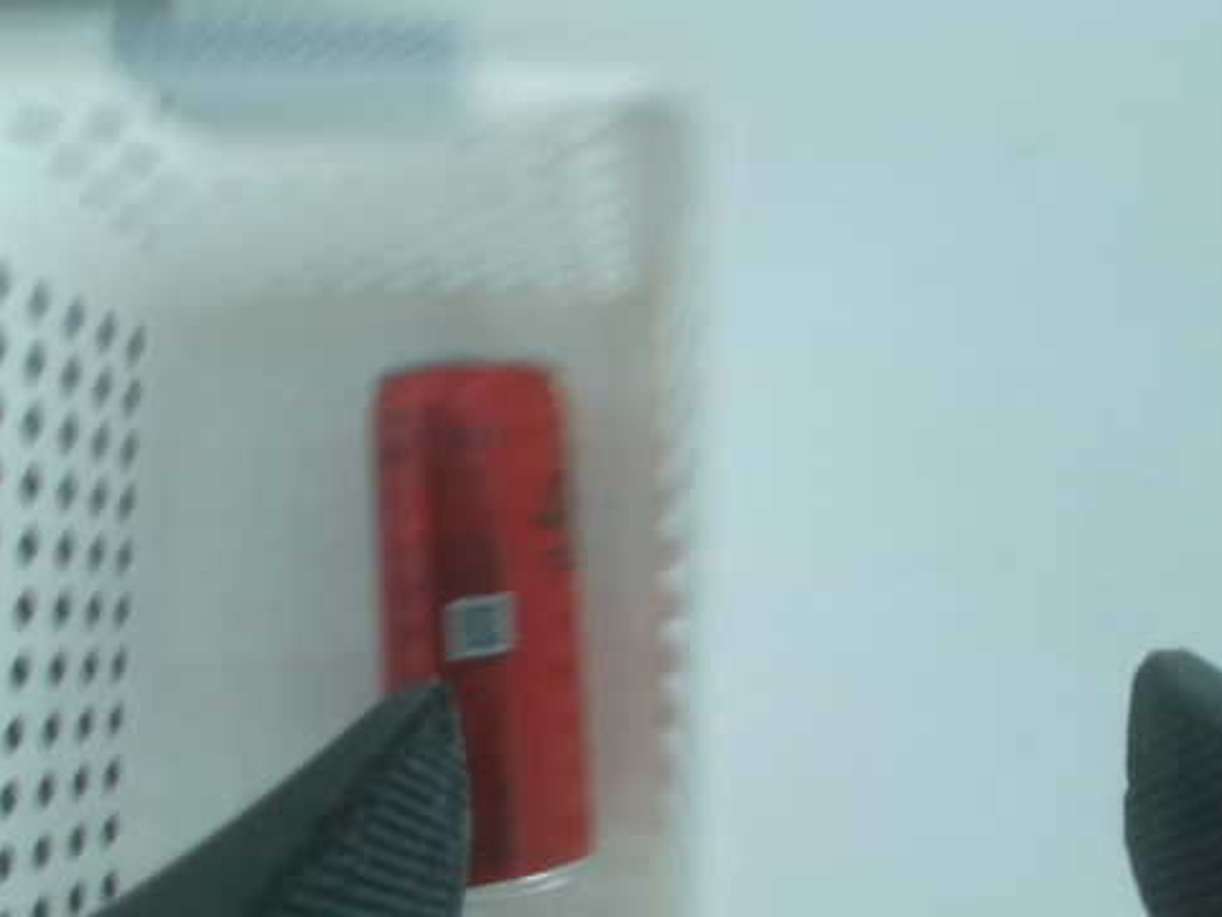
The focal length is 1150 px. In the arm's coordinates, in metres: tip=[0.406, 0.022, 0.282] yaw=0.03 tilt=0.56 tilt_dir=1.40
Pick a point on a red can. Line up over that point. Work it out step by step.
Red can: pixel (479, 607)
Spot straight below the gripper: (696, 705)
Gap right in the picture ≈ -0.057 m
Gap up in the picture ≈ 0.028 m
Picture right, in the arm's axes = (cos(yaw), sin(yaw)) = (cos(0.03), sin(0.03)) = (1.000, 0.030)
Picture up, in the arm's axes = (-sin(yaw), cos(yaw)) = (-0.030, 1.000)
Move = gap right × picture right + gap up × picture up = -0.057 × (1.000, 0.030) + 0.028 × (-0.030, 1.000) = (-0.058, 0.026) m
New position = tip + move = (0.406, 0.022) + (-0.058, 0.026) = (0.348, 0.048) m
Length of the move = √((-0.058)² + 0.026²) = 0.064 m
Lined up before the move (within 0.02 m)? 0.064 ≥ 0.02, so no
